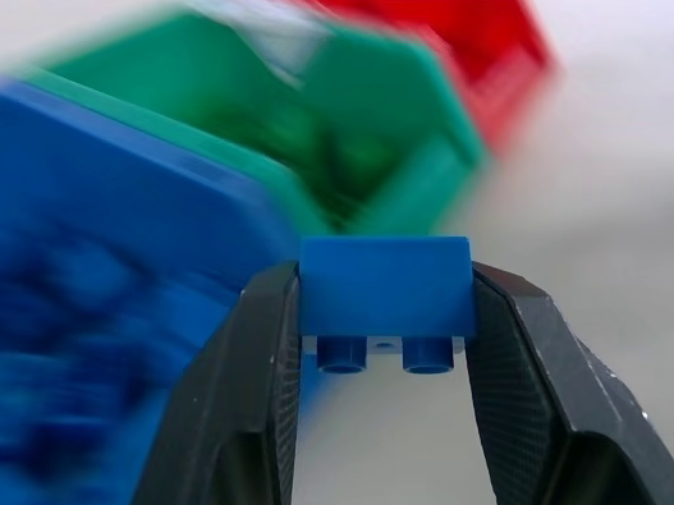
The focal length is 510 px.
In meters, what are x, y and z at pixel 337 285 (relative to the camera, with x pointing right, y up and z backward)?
(0.000, -0.006, -0.096)

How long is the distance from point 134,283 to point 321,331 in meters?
0.146

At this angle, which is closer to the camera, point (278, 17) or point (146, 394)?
point (146, 394)

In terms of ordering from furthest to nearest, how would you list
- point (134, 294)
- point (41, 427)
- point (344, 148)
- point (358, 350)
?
point (344, 148) > point (134, 294) > point (41, 427) > point (358, 350)

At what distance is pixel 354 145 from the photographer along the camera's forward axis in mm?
263

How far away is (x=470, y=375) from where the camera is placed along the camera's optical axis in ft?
0.314

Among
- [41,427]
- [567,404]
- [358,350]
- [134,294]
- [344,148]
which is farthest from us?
[344,148]

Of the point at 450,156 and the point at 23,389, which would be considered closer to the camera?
the point at 23,389

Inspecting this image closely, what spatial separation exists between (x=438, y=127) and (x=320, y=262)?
0.529 feet

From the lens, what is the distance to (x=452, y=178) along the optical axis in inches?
9.13

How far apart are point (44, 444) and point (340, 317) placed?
0.133 m

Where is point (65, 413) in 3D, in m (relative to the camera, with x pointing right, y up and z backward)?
(-0.094, -0.056, -0.175)

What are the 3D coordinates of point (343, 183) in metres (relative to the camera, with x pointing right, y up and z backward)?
(0.003, 0.034, -0.249)

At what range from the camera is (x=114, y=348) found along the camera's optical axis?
19.5cm

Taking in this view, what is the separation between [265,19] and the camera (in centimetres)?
26.8

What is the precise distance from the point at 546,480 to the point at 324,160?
21.5cm

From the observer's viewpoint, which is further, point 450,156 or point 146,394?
point 450,156

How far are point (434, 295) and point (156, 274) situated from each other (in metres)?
0.153

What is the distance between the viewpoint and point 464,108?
239 millimetres

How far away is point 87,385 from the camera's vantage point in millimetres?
184

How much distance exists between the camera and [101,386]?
0.601 ft

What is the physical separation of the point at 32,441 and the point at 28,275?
0.273 ft

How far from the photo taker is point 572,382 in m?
0.062
